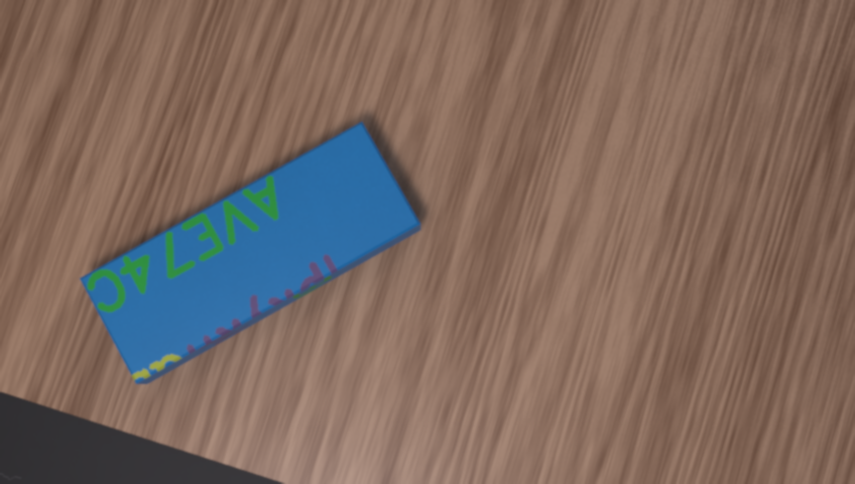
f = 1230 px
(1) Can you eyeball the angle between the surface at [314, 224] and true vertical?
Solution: 90°
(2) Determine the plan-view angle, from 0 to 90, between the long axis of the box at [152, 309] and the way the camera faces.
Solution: 60°
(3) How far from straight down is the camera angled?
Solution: 7°
